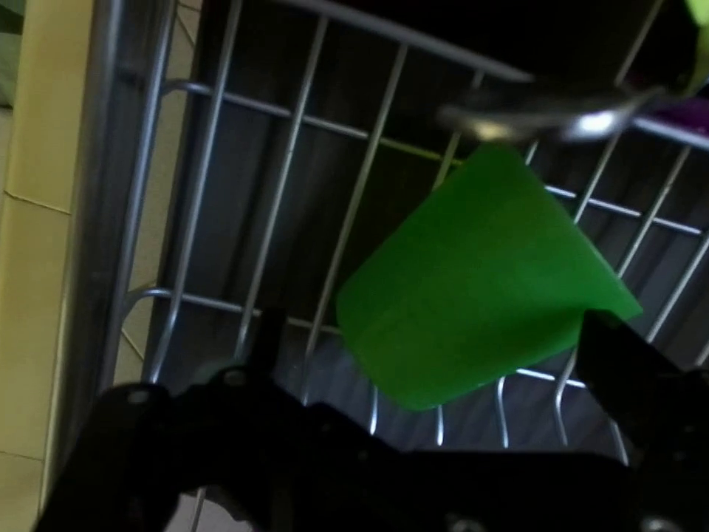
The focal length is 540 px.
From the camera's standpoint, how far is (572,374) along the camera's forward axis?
0.875 feet

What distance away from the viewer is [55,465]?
171mm

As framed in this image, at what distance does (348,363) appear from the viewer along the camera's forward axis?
0.255 meters

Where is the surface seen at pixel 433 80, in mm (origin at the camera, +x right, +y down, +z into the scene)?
(30, -72, 212)

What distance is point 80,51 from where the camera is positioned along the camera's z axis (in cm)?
22.0

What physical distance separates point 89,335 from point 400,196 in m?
0.131

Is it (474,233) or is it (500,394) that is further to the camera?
(500,394)

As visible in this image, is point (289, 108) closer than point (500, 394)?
Yes

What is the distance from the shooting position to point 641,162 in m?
0.239

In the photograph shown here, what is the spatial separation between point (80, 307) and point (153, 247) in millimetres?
82

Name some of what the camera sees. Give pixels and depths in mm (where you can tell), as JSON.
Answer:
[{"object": "green cup", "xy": [479, 288], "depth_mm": 165}, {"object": "yellow-edged worktop", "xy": [25, 244], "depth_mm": 259}, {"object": "wire rack", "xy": [405, 38]}, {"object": "pulled-out drawer", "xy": [238, 212], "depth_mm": 227}, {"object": "blurred metal utensil", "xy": [590, 125]}]

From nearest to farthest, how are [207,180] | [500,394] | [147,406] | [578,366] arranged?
[147,406], [578,366], [207,180], [500,394]

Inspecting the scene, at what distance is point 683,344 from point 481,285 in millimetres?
167

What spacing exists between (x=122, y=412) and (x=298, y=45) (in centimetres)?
15.1

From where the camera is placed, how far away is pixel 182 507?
28.9 cm

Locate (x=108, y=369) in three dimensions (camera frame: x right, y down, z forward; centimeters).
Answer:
(-9.3, 3.9, 20.1)

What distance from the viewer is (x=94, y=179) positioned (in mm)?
137

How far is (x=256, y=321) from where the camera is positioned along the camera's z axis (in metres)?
0.242
